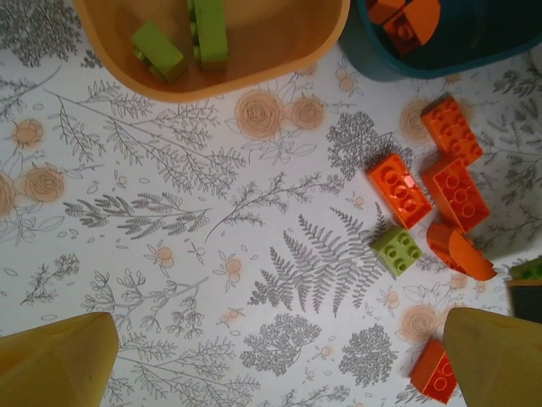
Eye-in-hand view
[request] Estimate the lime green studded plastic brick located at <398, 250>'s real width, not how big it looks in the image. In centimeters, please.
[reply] I'd say 3.2 cm.
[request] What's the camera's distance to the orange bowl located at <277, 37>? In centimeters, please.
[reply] 26.5 cm.
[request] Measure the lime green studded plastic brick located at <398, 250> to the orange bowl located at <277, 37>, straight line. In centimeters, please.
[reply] Just about 20.6 cm.
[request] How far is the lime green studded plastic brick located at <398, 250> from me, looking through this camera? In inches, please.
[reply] Roughly 11.4 in from the viewpoint.
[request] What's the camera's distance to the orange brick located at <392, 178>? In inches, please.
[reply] Roughly 11.5 in.
